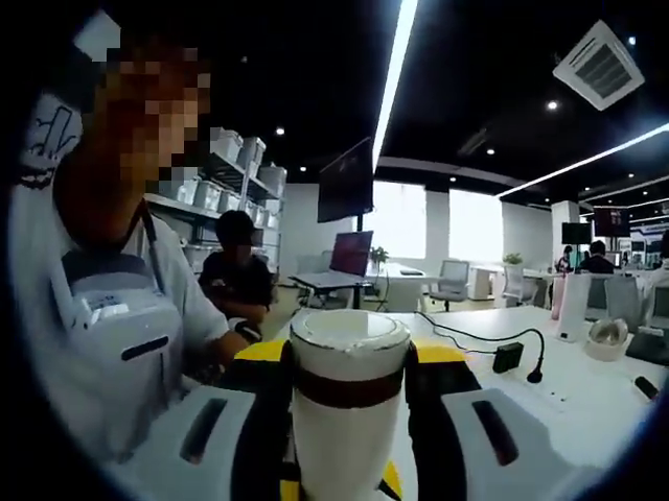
How far from the camera would you say the spot at pixel <300, 232> is? Roughly is fine.
Answer:
473 cm
What's the length of the vector from the lid at pixel <349, 350> to the spot at pixel <277, 219>? Roughly is fine.
Answer:
365 cm
What's the range from the camera to the spot at pixel <180, 227>? Roughly is fine.
Answer:
161 cm
Roughly how much farther back than the lid at pixel <349, 350> is the spot at pixel <409, 82>? Roughly is fine.
Answer:
201 cm
Say the depth of the spot at pixel <394, 216>. Roughly is fine.
Answer:
486 cm
Camera distance of the spot at pixel <277, 219>? Roughly is fine.
Answer:
352 cm
